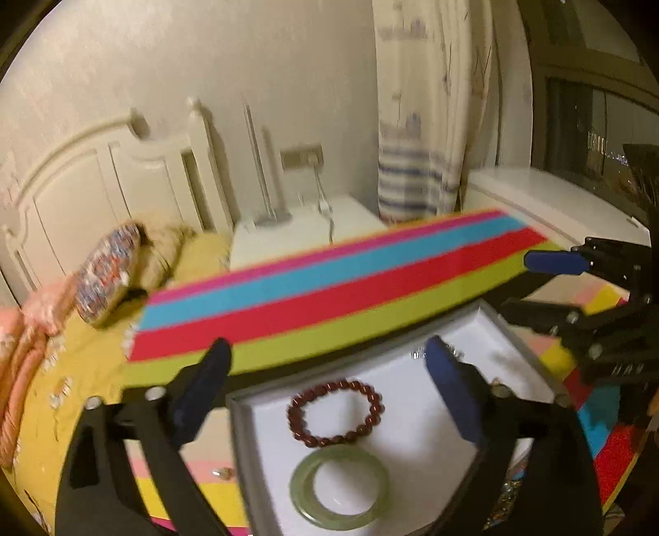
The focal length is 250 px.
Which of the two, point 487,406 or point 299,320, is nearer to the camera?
point 487,406

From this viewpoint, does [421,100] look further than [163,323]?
Yes

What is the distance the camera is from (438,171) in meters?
0.705

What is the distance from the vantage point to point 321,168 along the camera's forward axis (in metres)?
1.024

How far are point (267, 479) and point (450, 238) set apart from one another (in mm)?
458

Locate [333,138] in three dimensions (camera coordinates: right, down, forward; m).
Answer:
(0.021, -0.560, 0.968)

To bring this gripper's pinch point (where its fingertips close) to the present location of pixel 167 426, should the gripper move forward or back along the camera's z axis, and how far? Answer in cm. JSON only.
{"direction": "back", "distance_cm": 7.2}

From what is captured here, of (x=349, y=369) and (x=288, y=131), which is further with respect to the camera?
(x=288, y=131)

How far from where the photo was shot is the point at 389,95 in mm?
676

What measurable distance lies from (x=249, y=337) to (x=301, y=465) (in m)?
0.180

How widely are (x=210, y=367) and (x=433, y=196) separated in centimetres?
84.5

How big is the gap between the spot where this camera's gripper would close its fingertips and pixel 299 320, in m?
0.194

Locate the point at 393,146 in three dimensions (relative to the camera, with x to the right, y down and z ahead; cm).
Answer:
(21.7, -41.6, 75.4)

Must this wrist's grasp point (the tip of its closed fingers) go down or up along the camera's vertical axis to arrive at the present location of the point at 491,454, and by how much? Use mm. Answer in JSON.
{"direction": "down", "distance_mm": 16}

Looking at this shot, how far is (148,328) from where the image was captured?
0.330 metres

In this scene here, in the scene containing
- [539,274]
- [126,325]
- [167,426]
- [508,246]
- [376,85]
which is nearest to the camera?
[167,426]

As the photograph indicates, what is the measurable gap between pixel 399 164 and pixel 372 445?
0.800 m

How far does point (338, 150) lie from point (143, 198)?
86.5 centimetres

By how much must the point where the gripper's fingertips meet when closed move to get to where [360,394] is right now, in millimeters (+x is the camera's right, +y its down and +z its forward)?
(31, 82, 90)

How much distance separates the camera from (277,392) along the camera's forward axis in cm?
21.5

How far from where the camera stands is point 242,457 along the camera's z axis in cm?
16.9

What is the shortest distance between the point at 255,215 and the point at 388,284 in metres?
0.847

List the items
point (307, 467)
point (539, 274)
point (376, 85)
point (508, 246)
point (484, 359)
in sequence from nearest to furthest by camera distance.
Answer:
point (307, 467) → point (484, 359) → point (539, 274) → point (508, 246) → point (376, 85)

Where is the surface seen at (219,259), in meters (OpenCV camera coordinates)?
(-0.366, -0.041, 0.797)

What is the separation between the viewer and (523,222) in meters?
0.455

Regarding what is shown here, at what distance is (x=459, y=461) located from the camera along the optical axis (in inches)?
5.77

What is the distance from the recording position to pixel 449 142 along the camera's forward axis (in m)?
0.541
